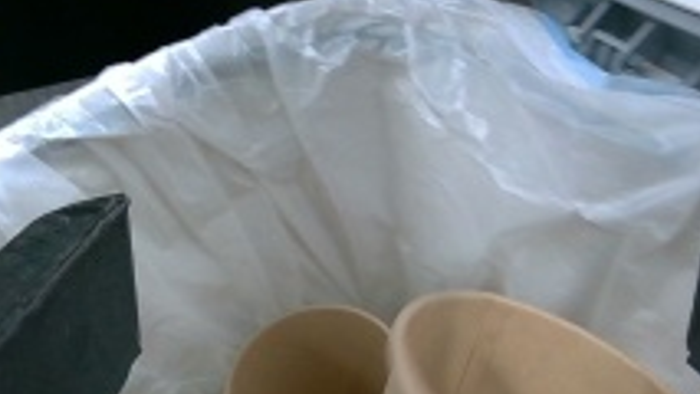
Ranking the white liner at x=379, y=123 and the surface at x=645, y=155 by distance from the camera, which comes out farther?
The white liner at x=379, y=123
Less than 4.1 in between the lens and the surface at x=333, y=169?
No
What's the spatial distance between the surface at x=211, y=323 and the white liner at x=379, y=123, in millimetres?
Roughly 100 mm
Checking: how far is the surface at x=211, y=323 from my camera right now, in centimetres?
Roughly 27.1 cm
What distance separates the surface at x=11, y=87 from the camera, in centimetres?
Roughly 122.7 cm
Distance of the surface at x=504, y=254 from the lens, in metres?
Roughly 0.221 m
